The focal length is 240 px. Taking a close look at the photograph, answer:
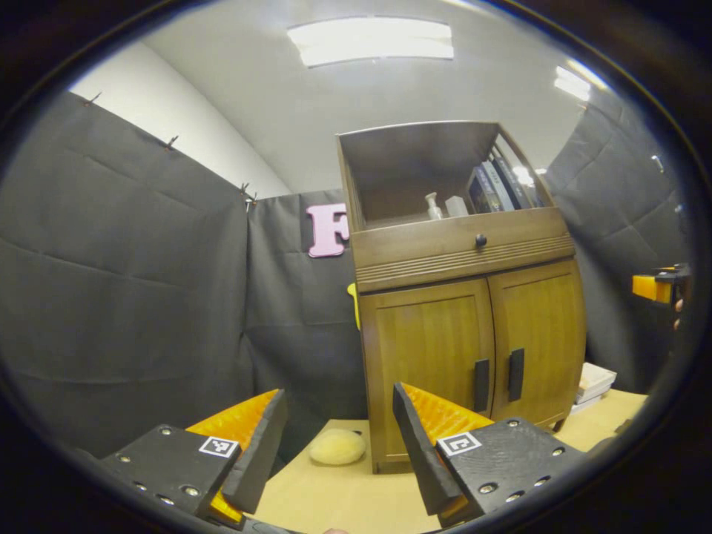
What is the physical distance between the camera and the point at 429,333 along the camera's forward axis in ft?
1.381

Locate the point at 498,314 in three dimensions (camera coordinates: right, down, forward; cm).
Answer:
(28.2, 10.4, 39.8)

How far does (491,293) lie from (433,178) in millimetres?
645

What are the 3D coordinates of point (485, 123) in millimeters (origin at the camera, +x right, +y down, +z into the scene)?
(442, -535, 561)

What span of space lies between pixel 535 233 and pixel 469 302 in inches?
9.57

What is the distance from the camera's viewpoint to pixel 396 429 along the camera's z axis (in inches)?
14.89

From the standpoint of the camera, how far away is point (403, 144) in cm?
70.8

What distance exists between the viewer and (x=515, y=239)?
1.382ft

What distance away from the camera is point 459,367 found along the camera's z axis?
1.280 feet

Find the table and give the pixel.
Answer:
(337,497)

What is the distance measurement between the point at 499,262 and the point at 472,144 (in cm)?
55.1

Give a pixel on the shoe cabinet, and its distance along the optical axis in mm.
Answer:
[462,297], 425 mm

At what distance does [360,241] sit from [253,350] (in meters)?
0.689

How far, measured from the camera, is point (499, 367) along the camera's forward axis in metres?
0.369

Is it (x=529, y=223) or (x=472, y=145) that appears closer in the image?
(x=529, y=223)

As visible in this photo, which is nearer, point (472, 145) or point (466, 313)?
point (466, 313)

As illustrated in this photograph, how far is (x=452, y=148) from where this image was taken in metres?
0.700

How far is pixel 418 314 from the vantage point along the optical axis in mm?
434

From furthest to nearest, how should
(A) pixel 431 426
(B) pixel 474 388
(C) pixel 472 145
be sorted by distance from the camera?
1. (C) pixel 472 145
2. (B) pixel 474 388
3. (A) pixel 431 426
